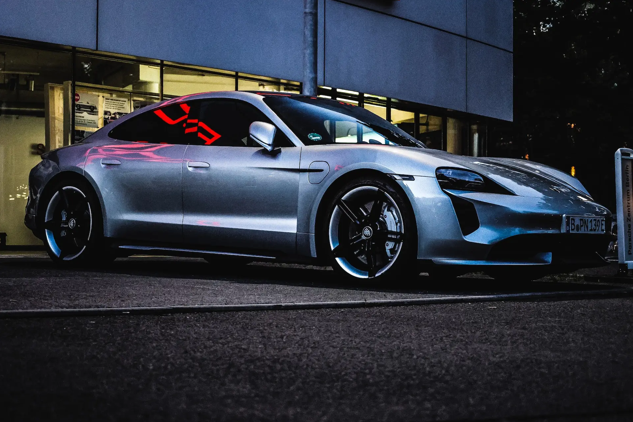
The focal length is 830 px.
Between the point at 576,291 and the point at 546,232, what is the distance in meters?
0.45

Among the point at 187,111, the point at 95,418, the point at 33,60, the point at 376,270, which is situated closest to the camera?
the point at 95,418

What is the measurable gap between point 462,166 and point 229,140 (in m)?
1.86

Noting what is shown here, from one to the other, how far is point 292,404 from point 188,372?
0.55 m

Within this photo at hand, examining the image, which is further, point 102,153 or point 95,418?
point 102,153

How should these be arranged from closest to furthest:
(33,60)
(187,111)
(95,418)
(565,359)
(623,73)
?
(95,418)
(565,359)
(187,111)
(33,60)
(623,73)

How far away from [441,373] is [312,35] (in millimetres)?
8087

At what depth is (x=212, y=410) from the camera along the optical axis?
7.59 feet

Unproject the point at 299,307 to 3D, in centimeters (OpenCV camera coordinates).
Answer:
(-9, 51, 443)

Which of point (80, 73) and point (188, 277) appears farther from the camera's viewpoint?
point (80, 73)

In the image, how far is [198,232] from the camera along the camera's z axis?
6.26m

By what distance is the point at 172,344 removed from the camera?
332 centimetres

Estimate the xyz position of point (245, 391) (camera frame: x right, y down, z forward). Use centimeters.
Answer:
(-22, 55, 255)

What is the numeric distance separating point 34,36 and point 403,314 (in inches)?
362

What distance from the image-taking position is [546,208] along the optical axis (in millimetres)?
5383

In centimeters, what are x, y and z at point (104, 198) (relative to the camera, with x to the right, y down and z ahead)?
(-171, -10, 672)

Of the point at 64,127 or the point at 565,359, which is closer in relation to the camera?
the point at 565,359

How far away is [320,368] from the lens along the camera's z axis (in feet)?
9.50

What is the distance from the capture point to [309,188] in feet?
19.1

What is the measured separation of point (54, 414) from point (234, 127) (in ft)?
14.1

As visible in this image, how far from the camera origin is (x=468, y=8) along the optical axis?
63.6 feet

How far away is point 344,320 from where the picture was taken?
13.2 ft

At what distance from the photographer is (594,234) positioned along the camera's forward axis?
5683 millimetres
